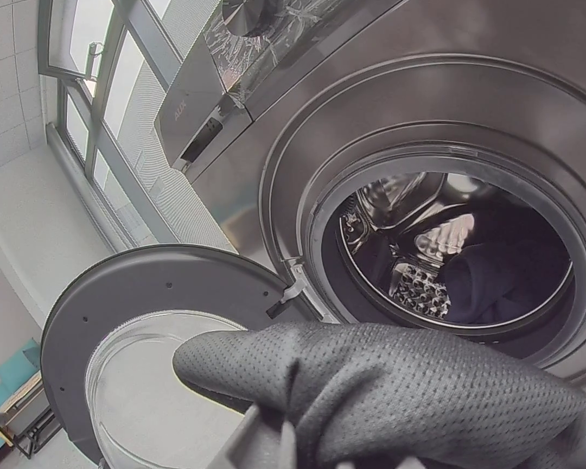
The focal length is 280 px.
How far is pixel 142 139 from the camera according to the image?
198.3 cm

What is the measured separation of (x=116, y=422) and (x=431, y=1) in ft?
1.774

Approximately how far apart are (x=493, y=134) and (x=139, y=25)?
1762 millimetres

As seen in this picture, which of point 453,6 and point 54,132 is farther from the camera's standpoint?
point 54,132

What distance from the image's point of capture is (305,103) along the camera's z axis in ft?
0.756

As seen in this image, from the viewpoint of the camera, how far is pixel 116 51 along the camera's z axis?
150.6 centimetres

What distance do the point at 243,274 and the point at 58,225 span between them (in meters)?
3.597

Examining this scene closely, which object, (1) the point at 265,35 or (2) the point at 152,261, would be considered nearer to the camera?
(1) the point at 265,35

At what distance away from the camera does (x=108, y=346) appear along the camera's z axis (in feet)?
1.059

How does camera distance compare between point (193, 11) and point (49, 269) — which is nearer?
point (193, 11)

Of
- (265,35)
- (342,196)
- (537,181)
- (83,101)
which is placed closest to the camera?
(537,181)

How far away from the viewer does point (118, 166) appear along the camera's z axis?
238.2 cm

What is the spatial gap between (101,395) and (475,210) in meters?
0.675

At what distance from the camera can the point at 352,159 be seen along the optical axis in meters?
0.249

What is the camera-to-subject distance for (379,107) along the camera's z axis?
7.99 inches

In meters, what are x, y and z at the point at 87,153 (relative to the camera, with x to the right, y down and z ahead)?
(-2.373, -0.894, 2.736)

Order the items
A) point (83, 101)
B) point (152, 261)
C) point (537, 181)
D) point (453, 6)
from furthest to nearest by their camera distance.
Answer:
point (83, 101) → point (152, 261) → point (537, 181) → point (453, 6)

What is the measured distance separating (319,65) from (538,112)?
6.48 inches

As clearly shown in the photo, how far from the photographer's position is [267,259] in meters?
0.420

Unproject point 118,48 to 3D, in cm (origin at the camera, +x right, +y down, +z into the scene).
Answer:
(-119.5, -122.8, 148.0)

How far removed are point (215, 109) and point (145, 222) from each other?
105.55 inches

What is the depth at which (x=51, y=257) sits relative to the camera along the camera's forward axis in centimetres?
259.1

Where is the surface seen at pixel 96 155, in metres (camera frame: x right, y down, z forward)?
(-2.192, -0.846, 2.697)
